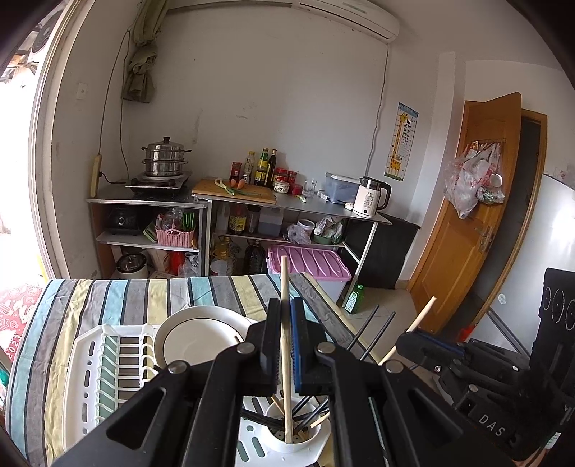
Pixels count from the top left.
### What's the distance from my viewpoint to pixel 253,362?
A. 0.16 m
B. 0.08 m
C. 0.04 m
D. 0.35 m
B

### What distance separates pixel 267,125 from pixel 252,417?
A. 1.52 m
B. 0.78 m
A

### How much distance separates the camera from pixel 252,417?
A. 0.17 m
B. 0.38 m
A

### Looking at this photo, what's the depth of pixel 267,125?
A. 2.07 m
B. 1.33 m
B

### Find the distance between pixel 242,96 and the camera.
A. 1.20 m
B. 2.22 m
A

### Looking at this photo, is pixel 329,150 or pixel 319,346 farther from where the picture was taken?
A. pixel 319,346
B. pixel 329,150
B

